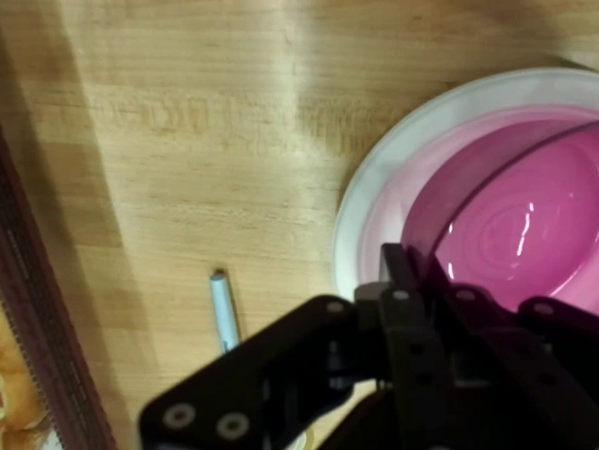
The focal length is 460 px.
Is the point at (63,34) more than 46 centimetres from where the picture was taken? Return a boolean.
False

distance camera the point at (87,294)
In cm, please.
24.9

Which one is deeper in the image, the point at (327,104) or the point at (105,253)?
point at (105,253)

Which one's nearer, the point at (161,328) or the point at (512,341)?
point at (512,341)

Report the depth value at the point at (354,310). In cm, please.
11.8

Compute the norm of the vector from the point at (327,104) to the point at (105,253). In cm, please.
13.4

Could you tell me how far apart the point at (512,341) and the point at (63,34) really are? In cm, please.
19.5

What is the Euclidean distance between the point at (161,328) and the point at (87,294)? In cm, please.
4.2

